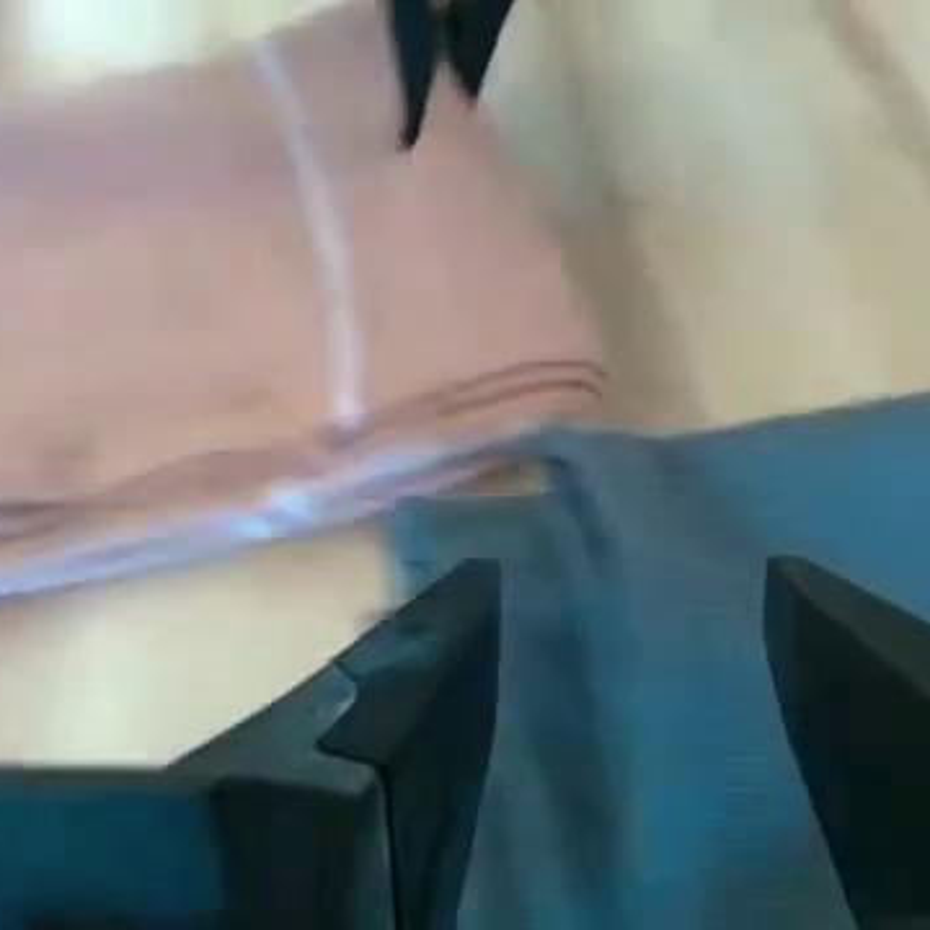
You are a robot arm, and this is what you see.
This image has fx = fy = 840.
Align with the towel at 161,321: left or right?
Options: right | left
left
